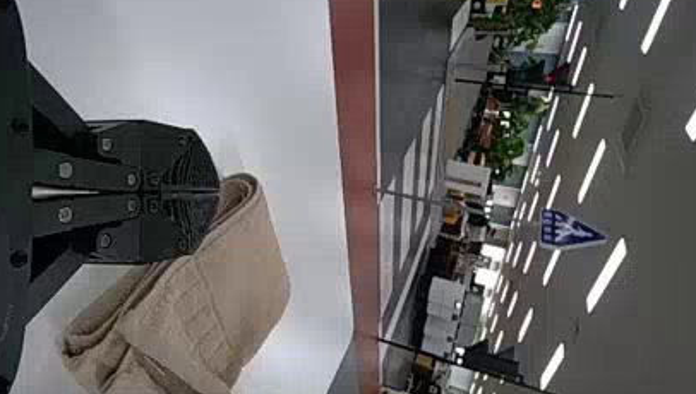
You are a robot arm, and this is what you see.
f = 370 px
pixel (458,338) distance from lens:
9.55 meters.
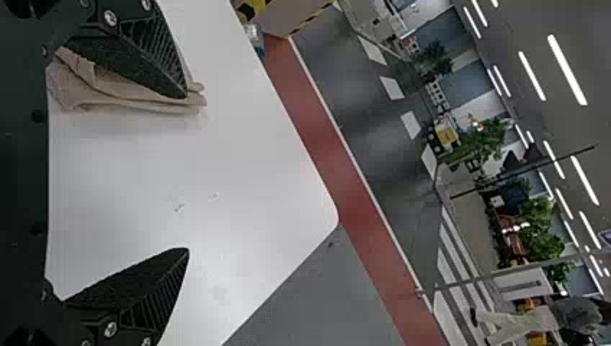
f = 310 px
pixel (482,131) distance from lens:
8.45 meters.
